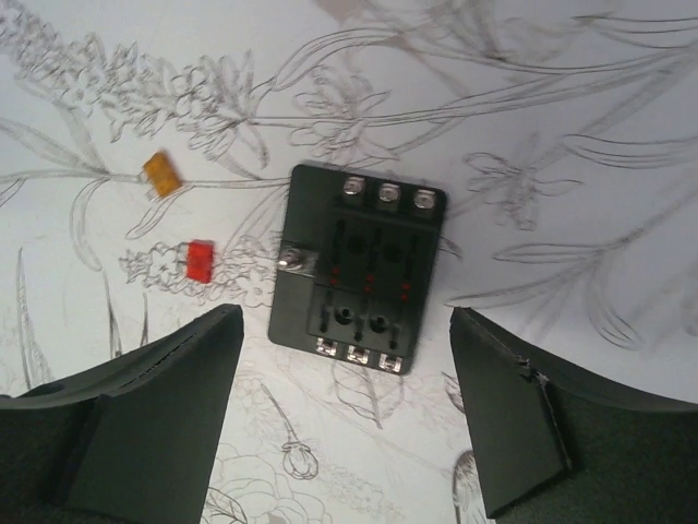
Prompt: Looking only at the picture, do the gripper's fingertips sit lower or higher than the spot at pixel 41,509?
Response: Higher.

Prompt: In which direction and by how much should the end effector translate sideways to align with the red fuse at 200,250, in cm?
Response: 6.9 cm left.

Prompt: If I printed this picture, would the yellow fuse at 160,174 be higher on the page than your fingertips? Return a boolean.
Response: True.

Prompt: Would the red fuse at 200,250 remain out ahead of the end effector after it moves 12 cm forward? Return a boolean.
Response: False

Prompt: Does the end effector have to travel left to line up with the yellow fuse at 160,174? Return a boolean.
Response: True

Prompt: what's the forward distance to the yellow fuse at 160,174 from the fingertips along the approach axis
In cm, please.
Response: 8.4 cm.

